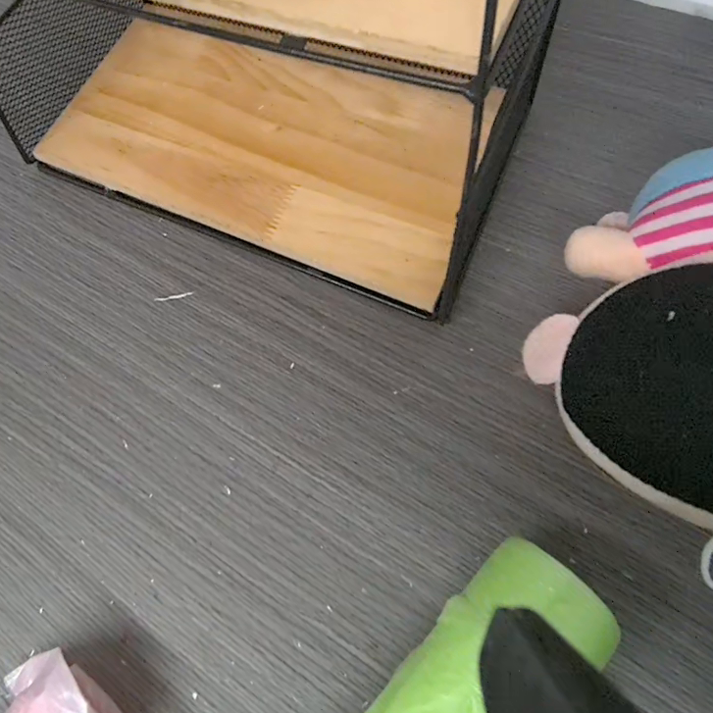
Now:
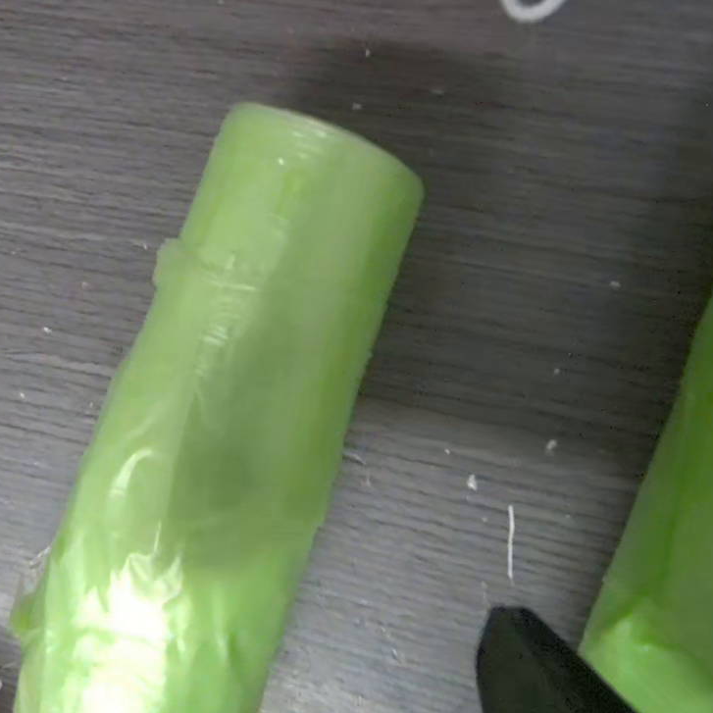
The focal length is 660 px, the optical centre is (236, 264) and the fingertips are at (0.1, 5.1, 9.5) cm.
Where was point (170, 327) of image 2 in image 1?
[454, 651]
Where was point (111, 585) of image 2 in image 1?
out of view
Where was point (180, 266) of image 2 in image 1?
[465, 616]
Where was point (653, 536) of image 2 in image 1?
out of view
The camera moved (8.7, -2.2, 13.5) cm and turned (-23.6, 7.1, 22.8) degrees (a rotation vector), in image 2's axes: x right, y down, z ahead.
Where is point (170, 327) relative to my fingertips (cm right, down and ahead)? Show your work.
Same point in image 1: (454, 651)
Lens distortion: small
With the camera's turn undone = (454, 651) rotated by (23.6, -7.1, -22.8) degrees = (413, 262)
Disparity in x = 413 - 170 = 243 px
Pixels from centre = 413 - 236 = 177 px
Depth = (focal length · move right - pixels from centre · move ahead) / disparity = (660 · 8.7 - 177 · 13.5) / 243 = (5742 - 2389.5) / 243 = 3352.5 / 243 = 13.8 cm
Right of the camera = (x - centre x) · depth / focal length = (170 - 236) · 13.8 / 660 = -1.4 cm
Down from the camera = (y - centre y) · depth / focal length = (327 - 264) · 13.8 / 660 = 1.3 cm
From the fingertips = (right, down, depth) - fingertips = (-1.4, 1.3, 13.8) - (0.1, 5.1, 9.5) = (-1.5, -3.8, 4.3) cm
Is that point where the fingertips would close? no
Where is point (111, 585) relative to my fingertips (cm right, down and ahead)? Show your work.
Same point in image 1: out of view, so can't triangulate
Estimated depth ≈ 13.5 cm
Right of the camera ≈ -2.6 cm
Down from the camera ≈ 6.1 cm
From the fingertips = (right, down, depth) - fingertips = (-2.6, 6.1, 13.5) - (0.1, 5.1, 9.5) = (-2.7, 1.0, 4.0) cm
Is that point where the fingertips would close? no
